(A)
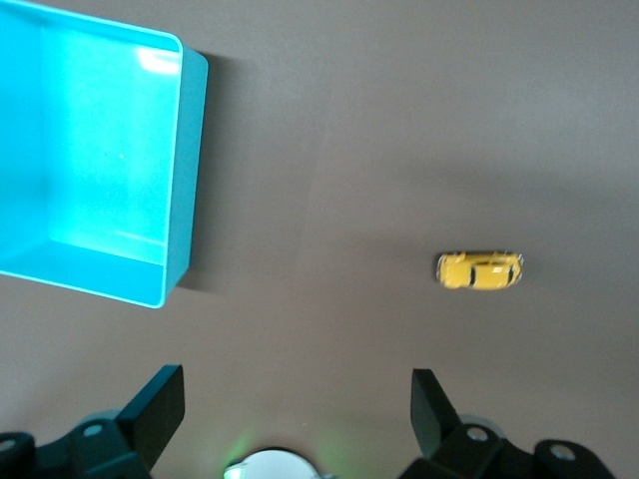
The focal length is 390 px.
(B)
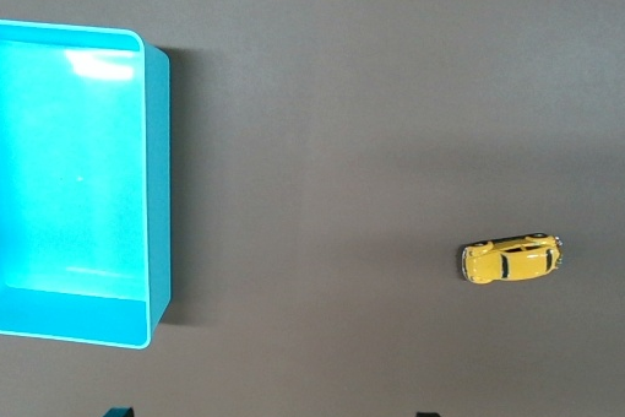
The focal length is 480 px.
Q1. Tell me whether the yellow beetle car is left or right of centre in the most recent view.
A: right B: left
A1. A

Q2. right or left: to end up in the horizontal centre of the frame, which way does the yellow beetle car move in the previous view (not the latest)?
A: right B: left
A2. B

